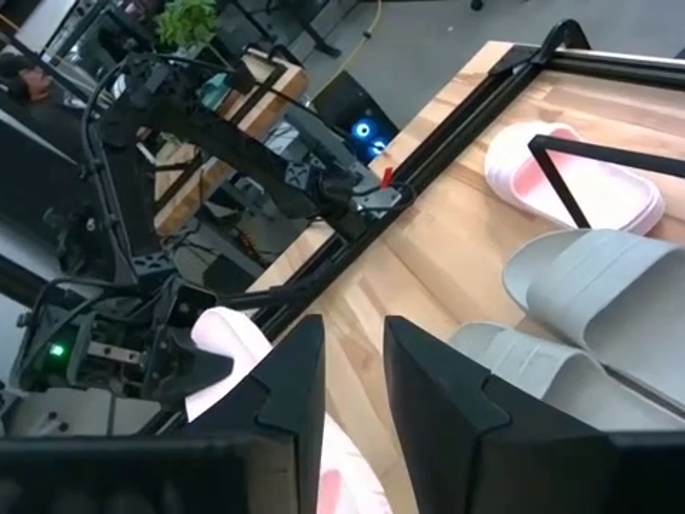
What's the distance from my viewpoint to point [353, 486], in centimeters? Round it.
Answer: 28 centimeters
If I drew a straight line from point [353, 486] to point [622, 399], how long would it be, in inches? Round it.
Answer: 8 inches
